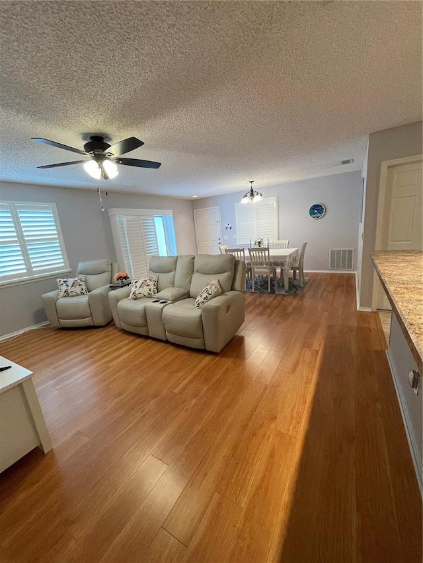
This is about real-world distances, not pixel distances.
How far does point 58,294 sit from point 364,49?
443 cm

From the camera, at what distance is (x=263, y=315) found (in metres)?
3.47

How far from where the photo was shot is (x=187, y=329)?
252cm

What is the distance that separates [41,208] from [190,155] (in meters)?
2.84

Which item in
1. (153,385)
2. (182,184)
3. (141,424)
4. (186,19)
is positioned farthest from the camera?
(182,184)

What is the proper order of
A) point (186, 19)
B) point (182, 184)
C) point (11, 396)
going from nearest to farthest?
point (186, 19) → point (11, 396) → point (182, 184)

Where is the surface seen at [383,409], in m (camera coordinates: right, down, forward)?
(1.27, 0.95, 1.62)

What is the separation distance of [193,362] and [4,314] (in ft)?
10.6

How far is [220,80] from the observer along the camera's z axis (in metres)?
1.56

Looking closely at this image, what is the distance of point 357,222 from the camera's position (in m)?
5.15

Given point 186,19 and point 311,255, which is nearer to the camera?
point 186,19

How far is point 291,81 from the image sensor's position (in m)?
1.65

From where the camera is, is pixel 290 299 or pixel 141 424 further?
pixel 290 299

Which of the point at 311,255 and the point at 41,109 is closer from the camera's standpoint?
the point at 41,109

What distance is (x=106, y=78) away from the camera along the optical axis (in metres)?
1.45

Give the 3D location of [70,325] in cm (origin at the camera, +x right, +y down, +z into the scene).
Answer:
(-226, 71, 351)

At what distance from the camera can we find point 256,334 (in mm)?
2887

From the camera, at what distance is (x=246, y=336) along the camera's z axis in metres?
2.87

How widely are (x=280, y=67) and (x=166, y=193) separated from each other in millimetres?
4723

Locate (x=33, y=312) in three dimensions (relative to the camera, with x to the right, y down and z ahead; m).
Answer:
(-3.05, 0.53, 3.75)

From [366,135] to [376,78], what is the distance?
145 cm

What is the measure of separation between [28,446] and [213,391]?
4.34 feet

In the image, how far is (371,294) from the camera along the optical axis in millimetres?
3166
